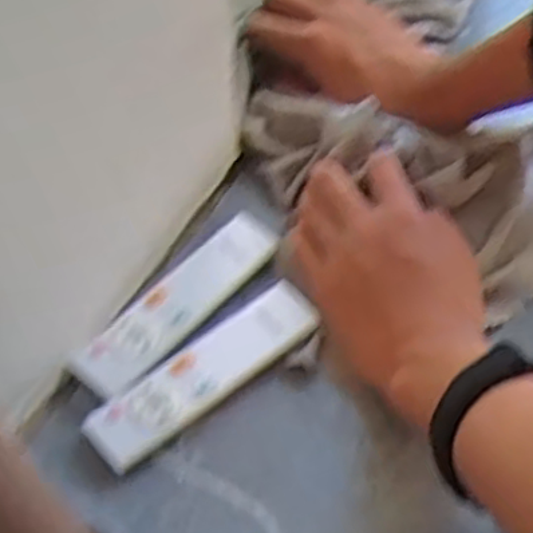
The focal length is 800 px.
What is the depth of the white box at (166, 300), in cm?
45.7
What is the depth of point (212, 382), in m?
0.425
